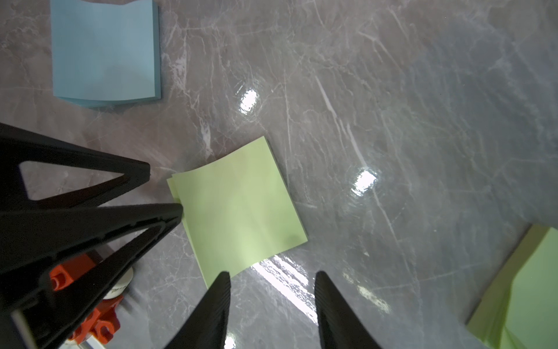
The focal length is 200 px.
How far does point <502, 43> lie from the point of view of this shot, in inches? Don't use digits. Answer: Five inches
Point <170, 177> is how far from the camera, in inches? Don't use digits. Answer: Six inches
Please give distance of point <260, 187> from point <170, 177>. In inches, please. Don't use digits. Answer: Three inches
how far point <82, 184> from point <502, 43>
In inches, please. Don't use digits. Answer: Thirteen inches
Depth comparison between point <82, 236> and point <260, 187>: which is farther? Answer: Point <260, 187>
Point <482, 208> — depth, in inches? Don't use digits. Answer: Five inches
